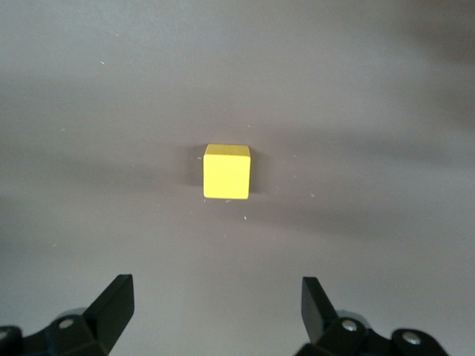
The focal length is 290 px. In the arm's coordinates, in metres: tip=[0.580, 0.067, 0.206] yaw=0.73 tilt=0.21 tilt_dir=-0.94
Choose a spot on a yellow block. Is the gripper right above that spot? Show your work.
Yellow block: at (226, 162)
Where the gripper would land: (230, 185)
Error right in the picture ≈ -0.004 m
Error up in the picture ≈ 0.026 m
Picture right, in the arm's axes = (cos(yaw), sin(yaw)) = (cos(0.73), sin(0.73)) = (0.745, 0.667)
Picture up, in the arm's axes = (-sin(yaw), cos(yaw)) = (-0.667, 0.745)
Move = error right × picture right + error up × picture up = -0.004 × (0.745, 0.667) + 0.026 × (-0.667, 0.745) = (-0.020, 0.017) m
New position = tip + move = (0.580, 0.067) + (-0.020, 0.017) = (0.560, 0.084) m
Distance to move = √((-0.020)² + 0.017²) = 0.026 m
Lined up (within 0.02 m)? 0.026 ≥ 0.02, so no
